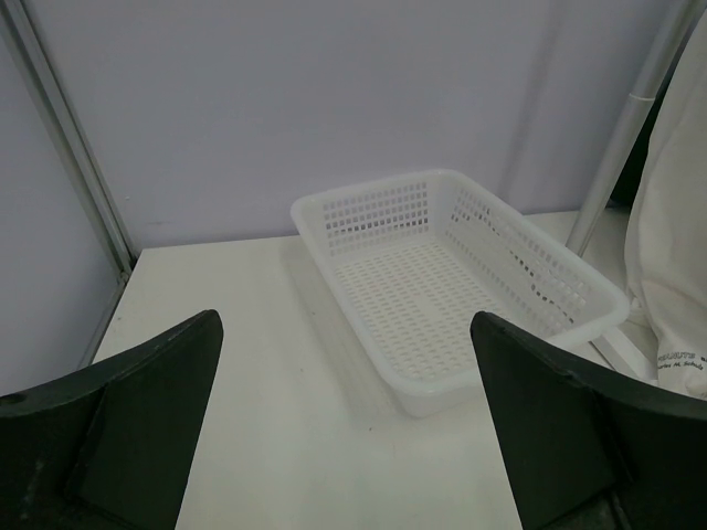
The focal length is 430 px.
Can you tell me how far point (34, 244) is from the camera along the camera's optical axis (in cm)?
48.1

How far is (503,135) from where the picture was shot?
64.3 cm

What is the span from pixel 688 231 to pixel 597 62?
272 mm

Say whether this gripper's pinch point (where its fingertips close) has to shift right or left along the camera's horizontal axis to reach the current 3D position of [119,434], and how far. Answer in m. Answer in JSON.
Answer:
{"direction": "left", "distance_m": 0.044}

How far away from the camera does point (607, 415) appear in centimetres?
7.3

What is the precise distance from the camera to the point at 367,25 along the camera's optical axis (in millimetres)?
528

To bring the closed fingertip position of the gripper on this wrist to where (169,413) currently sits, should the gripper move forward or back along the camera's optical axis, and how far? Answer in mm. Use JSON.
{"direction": "back", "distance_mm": 42}

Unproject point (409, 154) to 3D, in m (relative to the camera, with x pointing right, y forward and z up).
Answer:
(0.080, 0.641, 0.171)

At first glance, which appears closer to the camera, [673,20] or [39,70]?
[673,20]

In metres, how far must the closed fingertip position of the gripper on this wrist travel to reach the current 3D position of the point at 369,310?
0.405

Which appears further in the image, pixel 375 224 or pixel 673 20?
pixel 375 224

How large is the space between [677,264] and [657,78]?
22.2cm

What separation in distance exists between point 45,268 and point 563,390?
0.577 meters

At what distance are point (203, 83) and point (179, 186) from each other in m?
0.155

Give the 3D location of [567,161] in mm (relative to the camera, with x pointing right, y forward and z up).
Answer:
(340, 686, 172)

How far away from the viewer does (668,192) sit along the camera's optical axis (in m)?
0.502

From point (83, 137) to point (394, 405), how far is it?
522 millimetres

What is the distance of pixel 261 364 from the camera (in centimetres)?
49.3

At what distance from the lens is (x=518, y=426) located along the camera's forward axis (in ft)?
0.365

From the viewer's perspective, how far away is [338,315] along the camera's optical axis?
554 millimetres

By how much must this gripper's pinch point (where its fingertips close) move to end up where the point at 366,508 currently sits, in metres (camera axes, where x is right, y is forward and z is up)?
(0.011, 0.218, -0.186)

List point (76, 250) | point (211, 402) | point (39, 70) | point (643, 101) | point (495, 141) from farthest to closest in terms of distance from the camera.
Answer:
point (495, 141) > point (76, 250) > point (39, 70) > point (211, 402) > point (643, 101)

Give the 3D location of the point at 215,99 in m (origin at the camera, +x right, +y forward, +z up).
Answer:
(-0.182, 0.559, 0.221)

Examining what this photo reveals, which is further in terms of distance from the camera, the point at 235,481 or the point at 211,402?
the point at 211,402

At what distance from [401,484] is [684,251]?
1.338 feet

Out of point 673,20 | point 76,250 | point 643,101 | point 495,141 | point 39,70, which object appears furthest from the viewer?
point 495,141

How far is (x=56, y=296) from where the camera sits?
0.515 meters
